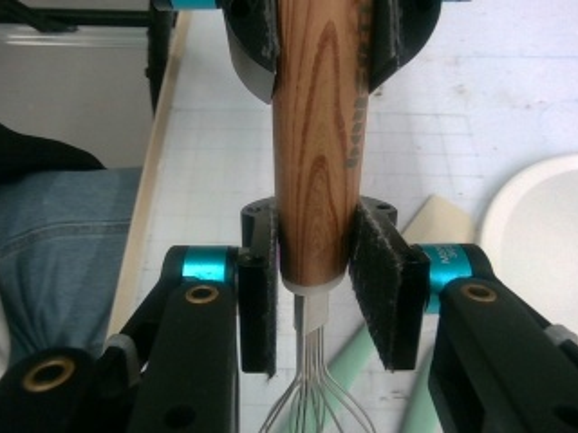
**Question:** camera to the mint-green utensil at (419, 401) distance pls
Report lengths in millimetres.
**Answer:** roughly 215 mm

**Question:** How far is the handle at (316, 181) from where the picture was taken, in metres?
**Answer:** roughly 0.083 m

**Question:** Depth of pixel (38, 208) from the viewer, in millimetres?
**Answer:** roughly 329 mm

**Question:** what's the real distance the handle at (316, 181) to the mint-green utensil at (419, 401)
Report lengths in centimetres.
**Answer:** roughly 18.2 cm

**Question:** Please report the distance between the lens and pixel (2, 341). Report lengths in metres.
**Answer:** roughly 0.292 m

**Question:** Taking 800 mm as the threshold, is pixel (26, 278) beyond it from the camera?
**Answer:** no

